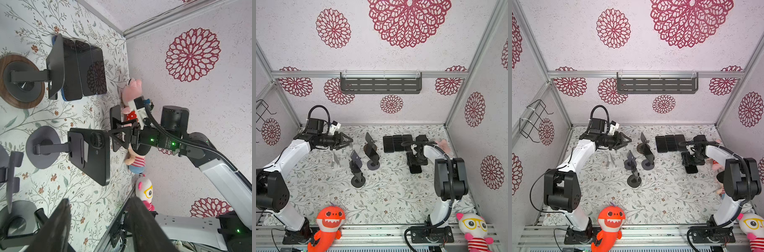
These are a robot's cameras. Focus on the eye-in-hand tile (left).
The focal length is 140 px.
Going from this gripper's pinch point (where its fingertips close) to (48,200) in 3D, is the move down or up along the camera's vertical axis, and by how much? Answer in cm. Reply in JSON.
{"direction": "down", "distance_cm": 10.5}

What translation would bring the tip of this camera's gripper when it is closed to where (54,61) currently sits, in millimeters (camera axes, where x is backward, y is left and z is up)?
(-100, 88, 139)

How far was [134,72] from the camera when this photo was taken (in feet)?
2.603

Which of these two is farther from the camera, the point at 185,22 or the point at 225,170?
the point at 185,22

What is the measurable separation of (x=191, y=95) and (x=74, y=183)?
633 mm

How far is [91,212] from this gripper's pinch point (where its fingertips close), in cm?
40.0

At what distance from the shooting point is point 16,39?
0.233 m

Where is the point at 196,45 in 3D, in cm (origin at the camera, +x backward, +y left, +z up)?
(-67.7, -30.0, 32.8)

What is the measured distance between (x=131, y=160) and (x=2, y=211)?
50.6 cm

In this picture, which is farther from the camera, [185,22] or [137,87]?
[185,22]

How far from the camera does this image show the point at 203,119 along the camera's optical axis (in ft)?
2.382

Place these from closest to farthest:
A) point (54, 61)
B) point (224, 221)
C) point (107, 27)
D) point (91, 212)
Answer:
point (54, 61), point (91, 212), point (224, 221), point (107, 27)

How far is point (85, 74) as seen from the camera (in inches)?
15.88

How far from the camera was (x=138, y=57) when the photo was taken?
77.3 cm

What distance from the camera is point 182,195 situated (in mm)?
831

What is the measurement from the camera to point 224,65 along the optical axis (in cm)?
65.9

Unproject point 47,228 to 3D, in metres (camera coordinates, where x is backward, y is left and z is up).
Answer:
(-0.061, 0.037, -0.045)

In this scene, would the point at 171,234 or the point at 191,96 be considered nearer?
the point at 171,234

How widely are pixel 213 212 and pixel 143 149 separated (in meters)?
0.491

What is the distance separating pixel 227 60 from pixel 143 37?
0.373m

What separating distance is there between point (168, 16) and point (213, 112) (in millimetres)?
451

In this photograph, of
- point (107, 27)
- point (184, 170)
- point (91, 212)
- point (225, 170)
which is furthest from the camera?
point (184, 170)

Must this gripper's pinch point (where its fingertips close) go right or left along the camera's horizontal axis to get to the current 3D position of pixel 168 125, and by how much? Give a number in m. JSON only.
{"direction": "right", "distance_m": 0.130}

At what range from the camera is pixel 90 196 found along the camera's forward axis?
1.397 feet

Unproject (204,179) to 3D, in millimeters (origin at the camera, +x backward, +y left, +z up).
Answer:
(-776, -376, -250)

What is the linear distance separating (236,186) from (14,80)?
20.58 inches

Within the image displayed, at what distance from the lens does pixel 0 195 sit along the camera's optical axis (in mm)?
204
